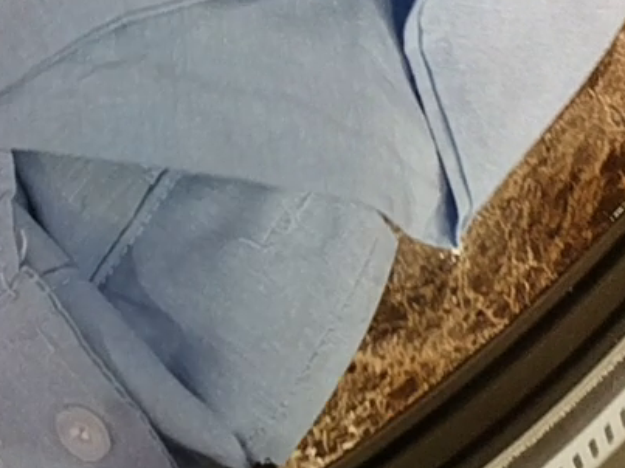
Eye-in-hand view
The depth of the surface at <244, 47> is 13 cm.
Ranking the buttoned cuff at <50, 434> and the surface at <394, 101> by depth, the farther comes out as the surface at <394, 101>.
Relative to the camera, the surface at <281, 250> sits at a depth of 14 cm.
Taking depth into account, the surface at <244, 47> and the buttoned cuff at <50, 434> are 11 cm apart.
